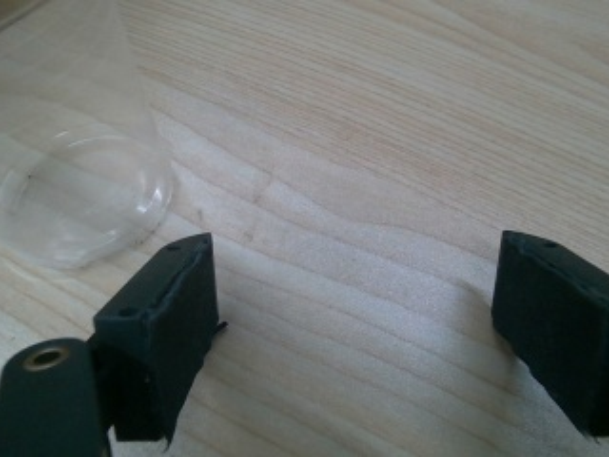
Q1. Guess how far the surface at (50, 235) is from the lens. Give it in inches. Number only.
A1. 4.7

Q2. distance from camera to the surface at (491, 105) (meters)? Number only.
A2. 0.140

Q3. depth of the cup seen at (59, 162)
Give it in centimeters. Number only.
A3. 13.2

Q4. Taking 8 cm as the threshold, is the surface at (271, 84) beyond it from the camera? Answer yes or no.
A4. Yes

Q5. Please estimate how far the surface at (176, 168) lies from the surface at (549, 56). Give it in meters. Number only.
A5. 0.142

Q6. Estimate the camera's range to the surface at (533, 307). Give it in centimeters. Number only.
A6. 7.5

